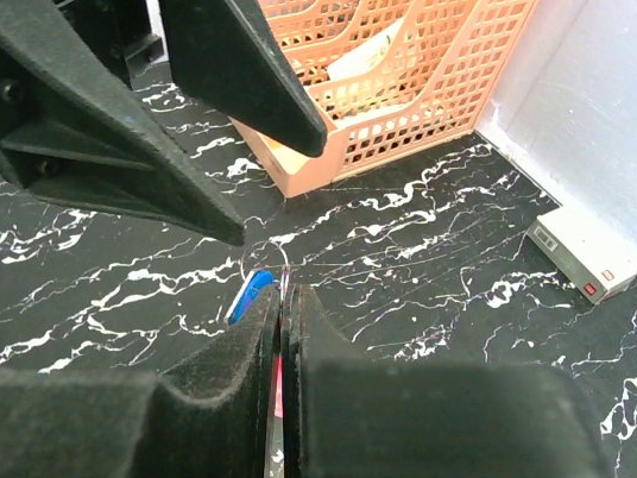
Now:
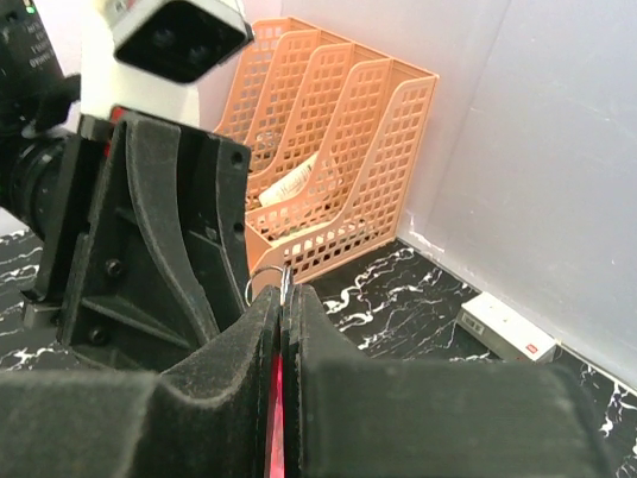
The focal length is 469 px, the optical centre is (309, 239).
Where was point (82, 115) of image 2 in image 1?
out of view
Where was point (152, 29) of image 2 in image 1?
out of view
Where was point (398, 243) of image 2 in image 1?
[476, 137]
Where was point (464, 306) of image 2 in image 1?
[539, 218]
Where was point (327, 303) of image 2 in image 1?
[388, 196]
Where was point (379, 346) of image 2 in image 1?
[438, 249]
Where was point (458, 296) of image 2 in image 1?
[533, 205]
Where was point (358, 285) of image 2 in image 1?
[424, 180]
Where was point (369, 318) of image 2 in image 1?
[431, 217]
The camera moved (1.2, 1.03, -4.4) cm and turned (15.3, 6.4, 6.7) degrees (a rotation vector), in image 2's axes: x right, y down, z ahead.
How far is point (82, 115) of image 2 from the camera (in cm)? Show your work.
Same point in image 1: out of view, so can't triangulate
Depth by eye ≈ 17.7 cm
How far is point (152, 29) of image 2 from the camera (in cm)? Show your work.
Same point in image 1: out of view, so can't triangulate
Depth by eye ≈ 17.0 cm
